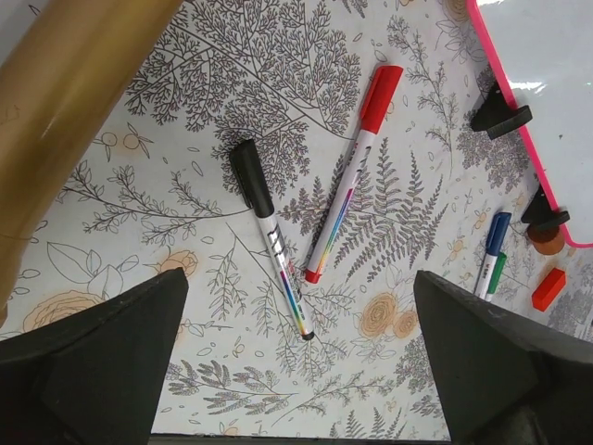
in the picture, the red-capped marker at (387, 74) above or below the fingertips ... above
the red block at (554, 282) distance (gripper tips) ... 45 centimeters
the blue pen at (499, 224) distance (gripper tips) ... 28 centimeters
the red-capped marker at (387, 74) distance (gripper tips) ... 15 centimeters
